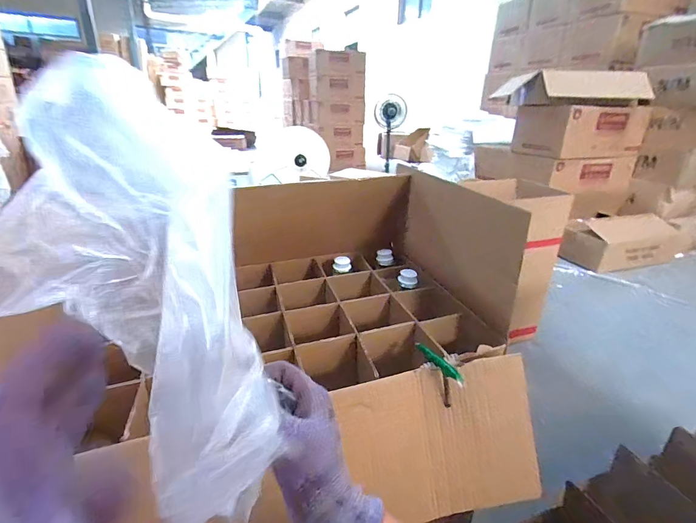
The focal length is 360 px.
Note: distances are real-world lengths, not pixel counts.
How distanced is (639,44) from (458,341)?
237.9 centimetres

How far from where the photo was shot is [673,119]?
71.43 inches

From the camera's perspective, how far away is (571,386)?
1382 mm

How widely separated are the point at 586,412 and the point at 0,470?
171.2 cm

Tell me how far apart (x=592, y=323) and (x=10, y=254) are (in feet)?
5.787

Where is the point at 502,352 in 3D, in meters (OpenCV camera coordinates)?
(0.251, 0.147, 0.580)

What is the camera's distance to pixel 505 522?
833mm

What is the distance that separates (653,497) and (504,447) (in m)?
0.310

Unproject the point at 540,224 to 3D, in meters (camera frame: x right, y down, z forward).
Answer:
(0.731, -0.142, 1.355)

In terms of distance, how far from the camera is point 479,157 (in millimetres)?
2658

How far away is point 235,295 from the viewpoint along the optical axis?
232mm

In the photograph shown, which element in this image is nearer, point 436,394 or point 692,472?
point 436,394

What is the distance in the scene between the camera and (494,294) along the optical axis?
59.8 cm

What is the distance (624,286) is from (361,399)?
1.819m

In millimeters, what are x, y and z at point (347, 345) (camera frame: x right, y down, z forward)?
(-1, 147, 623)

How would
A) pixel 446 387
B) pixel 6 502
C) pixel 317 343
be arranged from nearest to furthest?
pixel 6 502
pixel 446 387
pixel 317 343

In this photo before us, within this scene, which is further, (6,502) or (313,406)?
(313,406)

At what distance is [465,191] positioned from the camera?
632mm

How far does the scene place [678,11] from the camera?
185.5 centimetres

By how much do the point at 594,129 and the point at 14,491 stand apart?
8.236 feet

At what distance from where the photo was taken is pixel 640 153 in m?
1.890

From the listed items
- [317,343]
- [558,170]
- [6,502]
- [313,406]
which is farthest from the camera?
[558,170]

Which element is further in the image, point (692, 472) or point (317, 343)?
point (692, 472)
